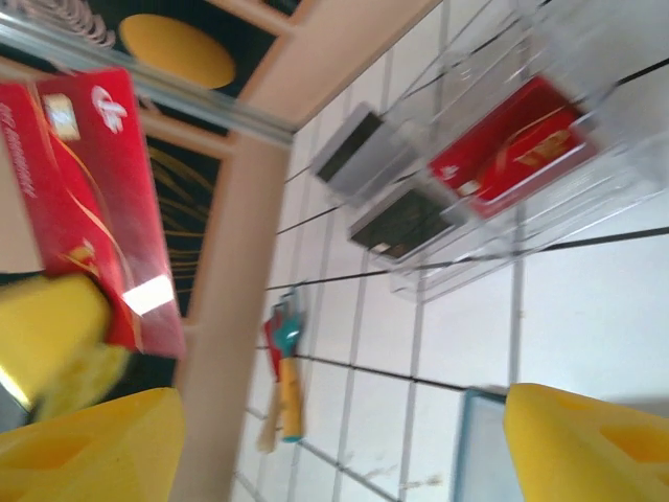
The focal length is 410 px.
### How far is the dark card at (402,224) from where the picture was taken? [cm] Answer in a sentence.
I'd estimate 32.2 cm.

### What is the Euclidean distance between the dark card at (402,224) and the held card at (85,200)? [cm] Tell me briefly.
~23.7 cm

### Give me the difference in range between the white-grey striped card at (355,152) and the held card at (85,200), the first being farther. [cm] Answer in a sentence.
I'd say 20.3 cm.

### From this vantage point, how far off is the red card at (512,146)? [cm] Answer in a sentence.
That's 24.6 cm.

### Does the spot at (305,294) appear deeper in the image than the spot at (626,89)? (Y/N)
Y

### Is the spot at (335,101) more in the foreground than the spot at (569,163)? (Y/N)
N

### Range to the spot at (258,387)? [cm] Answer in a sentence.
I'd estimate 65.6 cm.

### Is the spot at (387,48) located more distant from the camera compared to the spot at (261,50)? (Y/N)
N

